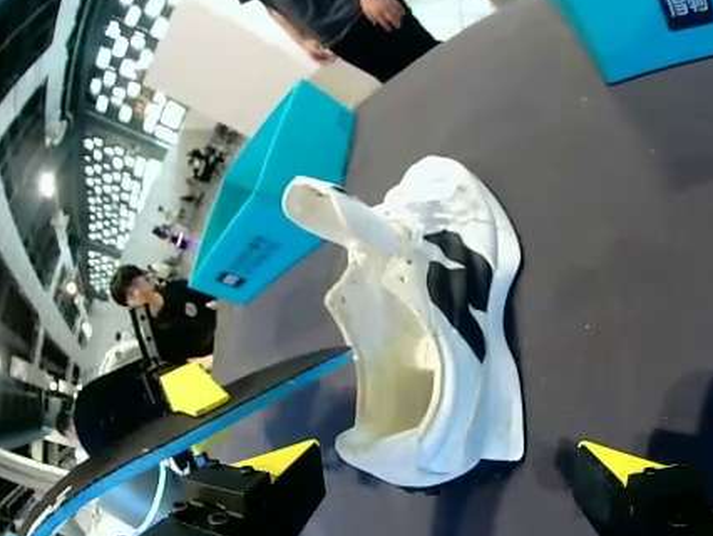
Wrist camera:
Q: distance between point 631,332 and point 266,56? (in cm) Return JSON. -> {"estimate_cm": 598.2}
Which sits further from the lens, point 216,218 or point 631,332? Return JSON. -> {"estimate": "point 216,218"}
Could you work out the distance between point 216,218 and point 583,362? (in cm) Return JSON. -> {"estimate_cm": 79.9}
Point 424,81 is how far from point 333,471? (in cm) Return JSON. -> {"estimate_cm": 57.6}
Depth of point 333,471 from the viewer? (in cm) Return JSON. -> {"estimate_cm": 35.5}
between point 583,362 and point 266,56 which is further from camera
Return JSON. -> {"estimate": "point 266,56"}
whether point 578,396 is farther from the viewer than point 424,81
Return JSON. -> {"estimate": false}
